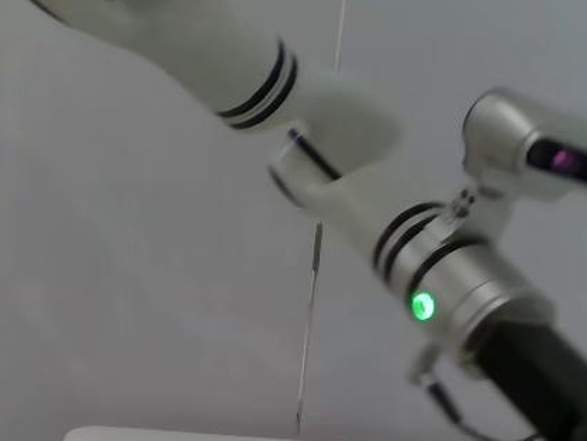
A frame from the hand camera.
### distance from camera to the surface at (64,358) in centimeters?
77.8

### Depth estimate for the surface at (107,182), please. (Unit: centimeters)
76.3

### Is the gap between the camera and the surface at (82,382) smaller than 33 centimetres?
No

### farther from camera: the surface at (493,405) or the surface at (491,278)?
surface at (493,405)

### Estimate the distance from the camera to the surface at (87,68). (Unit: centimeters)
75.1

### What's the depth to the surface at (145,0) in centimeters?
46.1

